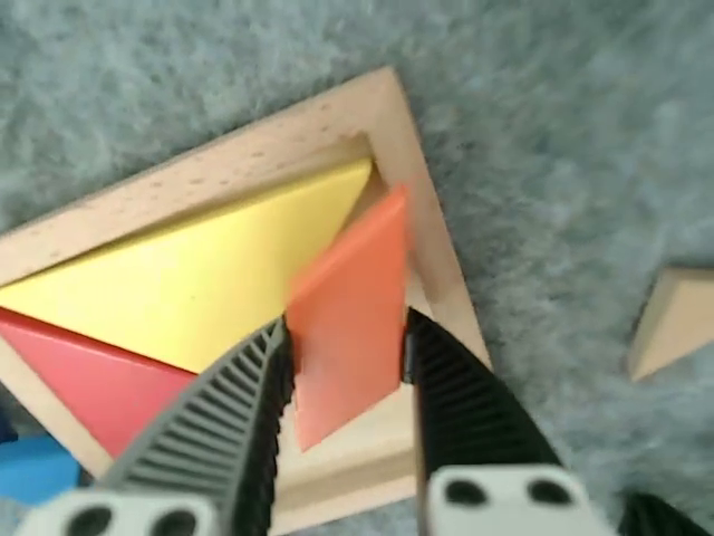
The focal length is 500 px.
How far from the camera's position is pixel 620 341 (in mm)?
143

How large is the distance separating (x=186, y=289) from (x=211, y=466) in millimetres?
52

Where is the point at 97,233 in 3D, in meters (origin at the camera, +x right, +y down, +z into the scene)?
(-0.059, -0.008, 0.116)

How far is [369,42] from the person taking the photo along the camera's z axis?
0.107 meters

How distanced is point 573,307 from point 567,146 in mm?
44

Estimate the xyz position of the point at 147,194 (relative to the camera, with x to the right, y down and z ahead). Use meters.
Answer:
(-0.046, -0.017, 0.113)

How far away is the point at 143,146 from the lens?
0.116 meters

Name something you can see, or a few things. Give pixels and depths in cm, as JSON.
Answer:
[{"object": "yellow triangle", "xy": [190, 279], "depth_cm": 12.1}, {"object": "square wooden tray", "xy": [430, 230], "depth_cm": 12.0}]

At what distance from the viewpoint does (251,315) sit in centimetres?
12.7

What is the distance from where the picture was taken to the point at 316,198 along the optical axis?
0.372 ft

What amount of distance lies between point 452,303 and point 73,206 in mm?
93

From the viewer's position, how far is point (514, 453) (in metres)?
0.082

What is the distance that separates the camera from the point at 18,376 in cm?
13.2

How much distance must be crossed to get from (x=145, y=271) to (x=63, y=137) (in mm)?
35

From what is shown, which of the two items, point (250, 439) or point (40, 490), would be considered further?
point (40, 490)

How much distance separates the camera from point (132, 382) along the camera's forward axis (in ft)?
0.437

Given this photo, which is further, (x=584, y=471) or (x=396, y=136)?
(x=584, y=471)

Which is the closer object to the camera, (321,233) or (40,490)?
(321,233)
